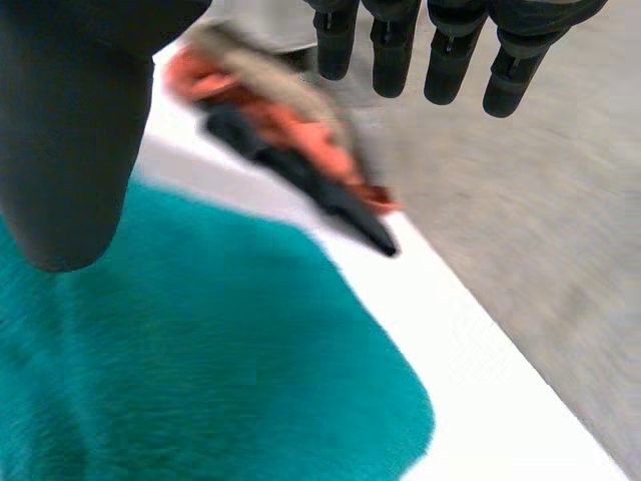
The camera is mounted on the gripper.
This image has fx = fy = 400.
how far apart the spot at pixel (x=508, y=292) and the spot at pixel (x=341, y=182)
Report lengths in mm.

333mm

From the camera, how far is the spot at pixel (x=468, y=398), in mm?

356mm

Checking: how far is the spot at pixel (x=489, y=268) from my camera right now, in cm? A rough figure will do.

63cm

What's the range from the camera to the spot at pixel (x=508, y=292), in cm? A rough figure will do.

60cm

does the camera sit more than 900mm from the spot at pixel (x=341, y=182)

no

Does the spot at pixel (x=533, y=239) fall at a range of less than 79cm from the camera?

yes

